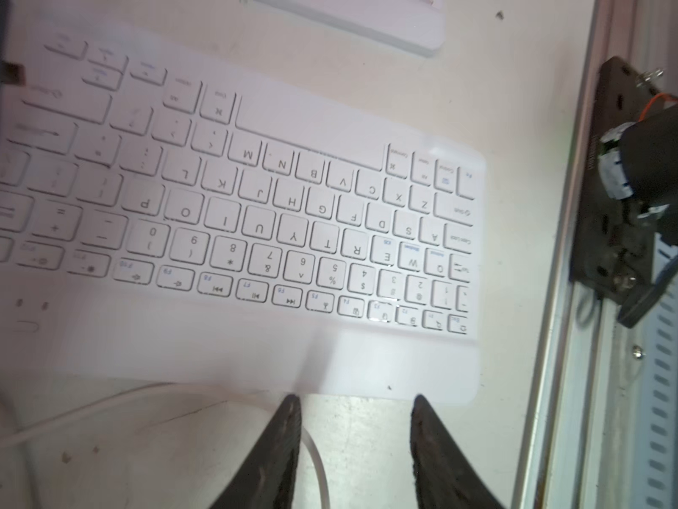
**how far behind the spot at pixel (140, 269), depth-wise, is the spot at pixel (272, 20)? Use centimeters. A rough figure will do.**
4cm

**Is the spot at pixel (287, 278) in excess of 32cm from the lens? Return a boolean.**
false

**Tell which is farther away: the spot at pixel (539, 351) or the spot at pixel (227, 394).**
the spot at pixel (539, 351)

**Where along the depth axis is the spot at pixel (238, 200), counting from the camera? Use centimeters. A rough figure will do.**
15cm

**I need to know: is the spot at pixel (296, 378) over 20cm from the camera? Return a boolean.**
false

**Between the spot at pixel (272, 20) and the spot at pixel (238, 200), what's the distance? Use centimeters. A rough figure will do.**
10cm

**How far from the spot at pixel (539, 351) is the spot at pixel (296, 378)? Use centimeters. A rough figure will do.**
16cm

